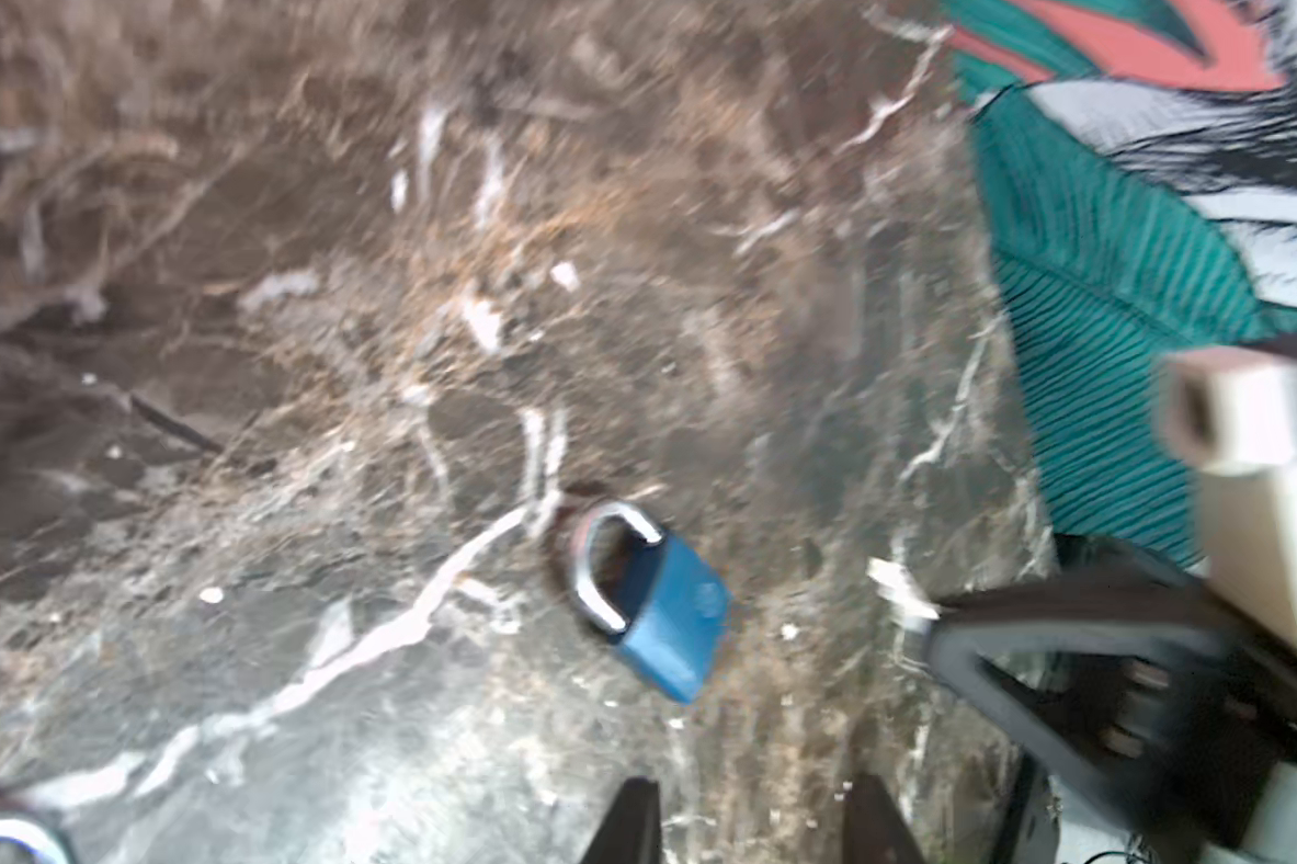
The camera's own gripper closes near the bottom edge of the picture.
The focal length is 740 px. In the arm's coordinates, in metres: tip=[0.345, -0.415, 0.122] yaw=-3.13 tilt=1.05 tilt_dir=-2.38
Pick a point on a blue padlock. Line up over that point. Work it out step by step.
Blue padlock: pixel (666, 623)
Where the gripper would land: (344, 705)
Gap right in the picture ≈ 0.083 m
Gap up in the picture ≈ 0.009 m
Picture right, in the arm's axes = (cos(yaw), sin(yaw)) = (cos(-3.13), sin(-3.13)) = (-1.000, -0.012)
Picture up, in the arm's axes = (-sin(yaw), cos(yaw)) = (0.012, -1.000)
Move = gap right × picture right + gap up × picture up = 0.083 × (-1.000, -0.012) + 0.009 × (0.012, -1.000) = (-0.083, -0.010) m
New position = tip + move = (0.345, -0.415) + (-0.083, -0.010) = (0.262, -0.425) m
Length of the move = √((-0.083)² + (-0.010)²) = 0.084 m
Lined up before the move (within 0.02 m)? 0.084 ≥ 0.02, so no
